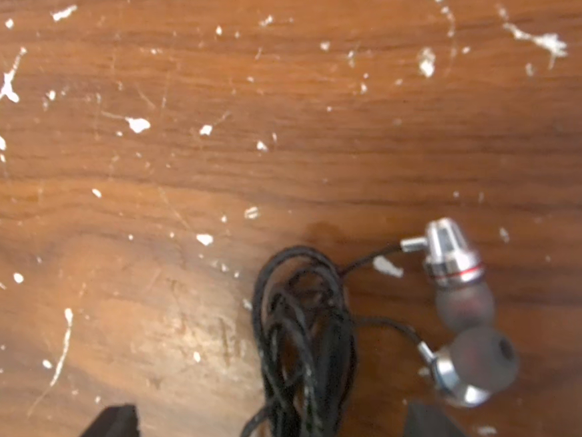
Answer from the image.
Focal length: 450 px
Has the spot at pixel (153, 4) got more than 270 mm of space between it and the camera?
Nope
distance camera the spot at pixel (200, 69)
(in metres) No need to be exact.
Roughly 0.12 m
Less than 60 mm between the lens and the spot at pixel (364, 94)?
Nope
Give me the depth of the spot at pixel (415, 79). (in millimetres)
Roughly 109 mm
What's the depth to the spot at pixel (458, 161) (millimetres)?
Roughly 108 mm
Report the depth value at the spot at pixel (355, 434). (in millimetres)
Roughly 118 mm
